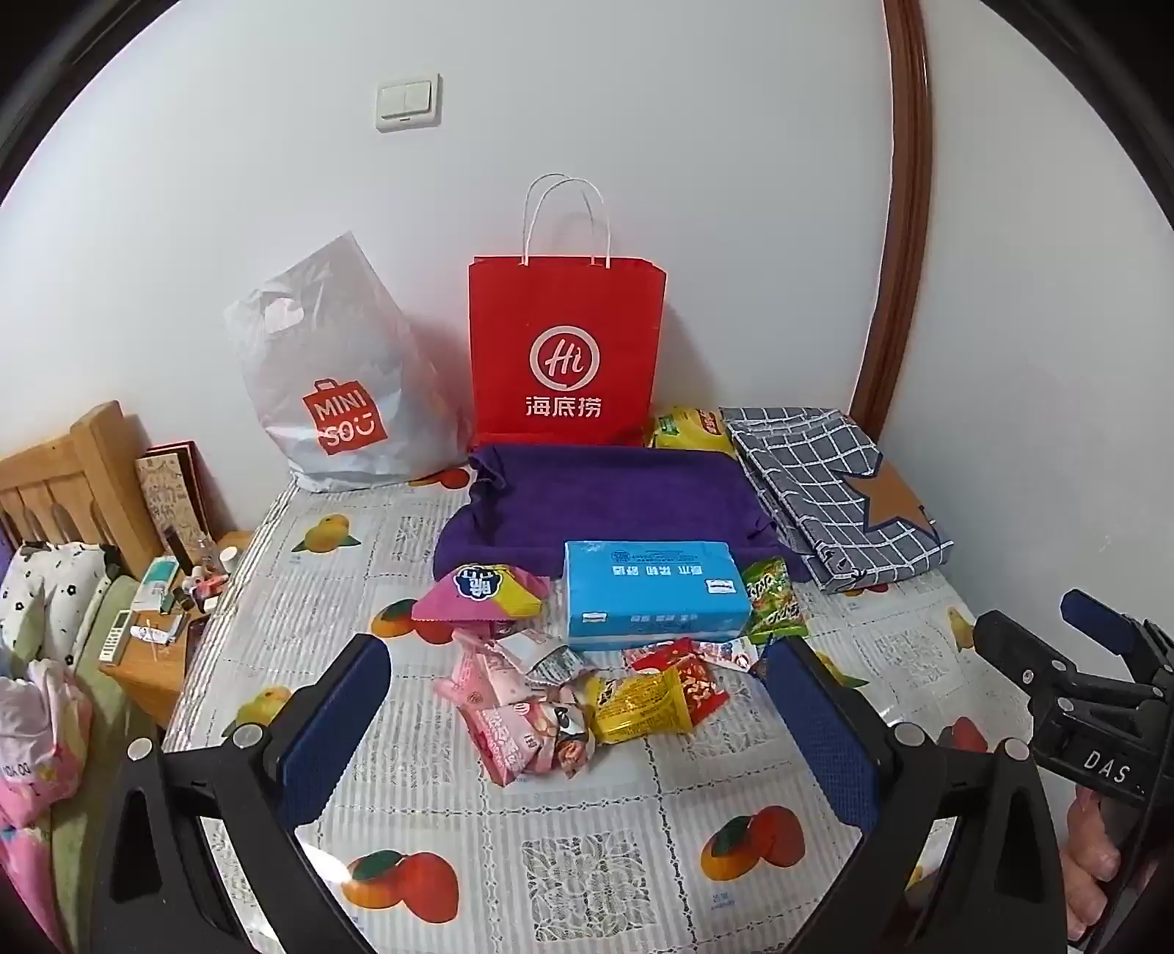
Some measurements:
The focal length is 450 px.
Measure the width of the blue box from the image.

Approx. 3.5 inches

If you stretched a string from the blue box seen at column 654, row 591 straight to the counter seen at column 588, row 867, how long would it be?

Approx. 8.7 inches

